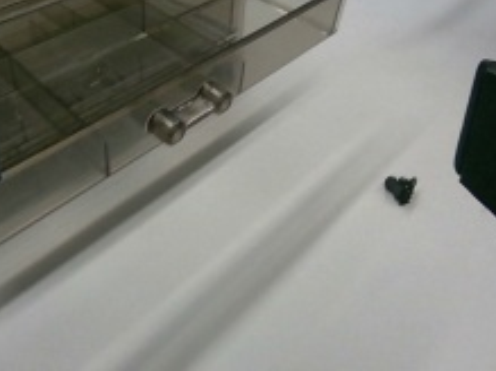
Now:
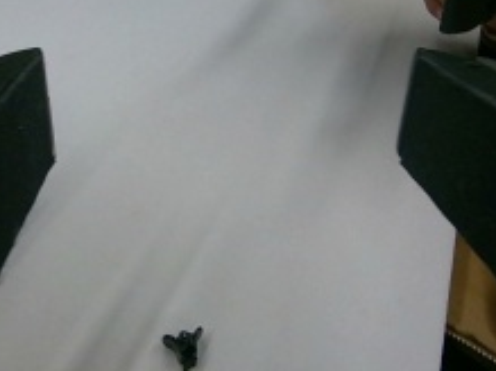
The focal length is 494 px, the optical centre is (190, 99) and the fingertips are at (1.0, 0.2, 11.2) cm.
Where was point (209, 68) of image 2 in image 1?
[418, 39]
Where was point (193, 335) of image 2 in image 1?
[409, 182]
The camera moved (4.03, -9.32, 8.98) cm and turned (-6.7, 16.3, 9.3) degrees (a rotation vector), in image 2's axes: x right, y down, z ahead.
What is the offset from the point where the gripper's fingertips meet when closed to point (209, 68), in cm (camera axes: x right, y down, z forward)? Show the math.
Same point in image 1: (418, 39)
Lens distortion: small
With the camera's turn undone = (418, 39) rotated by (6.7, -16.3, -9.3) degrees = (251, -37)
Shift in y = -37 − 68 = -105 px
Pixels from centre = -37 − 99 = -136 px
Depth = (focal length × move down − pixels from centre × move ahead) ÷ shift = (494 × (-9.32) − (-136) × 8.98) ÷ (-105) = (-4604.08 − (-1221.28)) ÷ (-105) = -3382.8 ÷ (-105) = 32.2 cm
Right of the camera = (x − centre x) × depth ÷ focal length = (209 − 190) × 32.2 ÷ 494 = 1.2 cm
Down from the camera = (y − centre y) × depth ÷ focal length = (68 − 99) × 32.2 ÷ 494 = -2.0 cm
From the fingertips = (right, down, depth) − fingertips = (1.2, -2.0, 32.2) − (1.0, 0.2, 11.2) = (0.2, -2.2, 21.0) cm
Between the fingers? no
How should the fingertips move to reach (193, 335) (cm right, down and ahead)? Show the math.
Same point in image 1: (409, 182)
Lens distortion: small
With the camera's turn undone = (409, 182) rotated by (6.7, -16.3, -9.3) degrees = (260, 97)
Shift in y = 97 − 335 = -238 px
Pixels from centre = 97 − 99 = -2 px
Depth = (focal length × move down − pixels from centre × move ahead) ÷ shift = (494 × (-9.32) − (-2) × 8.98) ÷ (-238) = (-4604.08 − (-17.96)) ÷ (-238) = -4586.12 ÷ (-238) = 19.3 cm
Right of the camera = (x − centre x) × depth ÷ focal length = (193 − 190) × 19.3 ÷ 494 = 0.1 cm
Down from the camera = (y − centre y) × depth ÷ focal length = (335 − 99) × 19.3 ÷ 494 = 9.2 cm
From the fingertips = (right, down, depth) − fingertips = (0.1, 9.2, 19.3) − (1.0, 0.2, 11.2) = (-0.9, 9.0, 8.1) cm
Between the fingers? no
